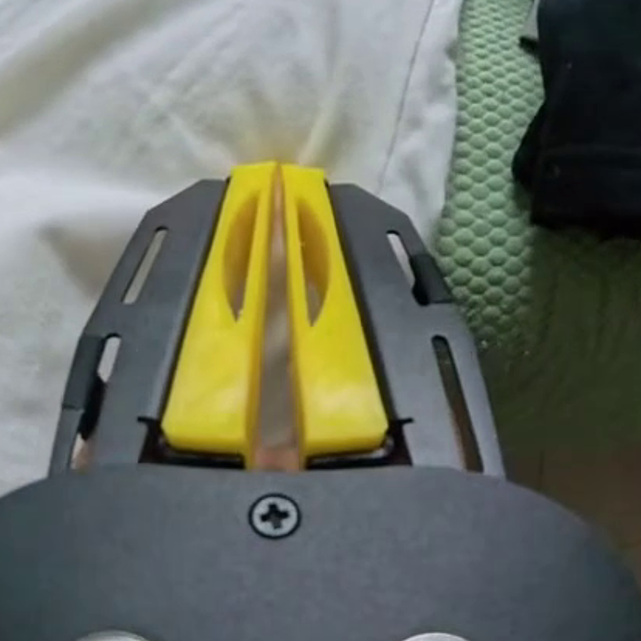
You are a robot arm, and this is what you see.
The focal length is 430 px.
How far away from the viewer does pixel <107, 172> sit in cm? around 17.9 cm
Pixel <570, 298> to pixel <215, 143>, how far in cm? around 17.9 cm
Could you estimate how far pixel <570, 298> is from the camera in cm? around 18.5 cm
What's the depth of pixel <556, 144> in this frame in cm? around 15.2 cm
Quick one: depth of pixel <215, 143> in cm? around 18.1 cm
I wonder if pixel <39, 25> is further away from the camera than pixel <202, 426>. yes
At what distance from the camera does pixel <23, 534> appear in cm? around 4.8 cm
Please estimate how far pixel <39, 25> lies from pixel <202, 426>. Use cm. around 27.2 cm
